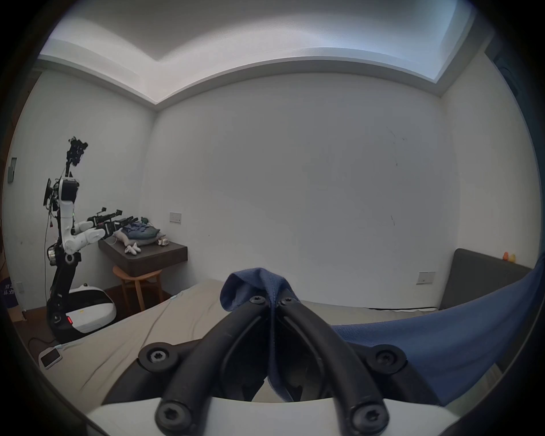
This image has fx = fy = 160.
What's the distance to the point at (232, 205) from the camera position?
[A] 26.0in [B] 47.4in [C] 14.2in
[B]

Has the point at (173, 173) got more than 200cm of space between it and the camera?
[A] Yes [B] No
[B]

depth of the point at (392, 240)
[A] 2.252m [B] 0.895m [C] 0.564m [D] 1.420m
[B]

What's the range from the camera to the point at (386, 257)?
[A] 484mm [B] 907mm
[B]

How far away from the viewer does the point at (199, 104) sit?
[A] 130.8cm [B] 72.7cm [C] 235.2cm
[A]

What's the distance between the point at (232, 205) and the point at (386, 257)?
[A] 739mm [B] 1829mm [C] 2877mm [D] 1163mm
[D]

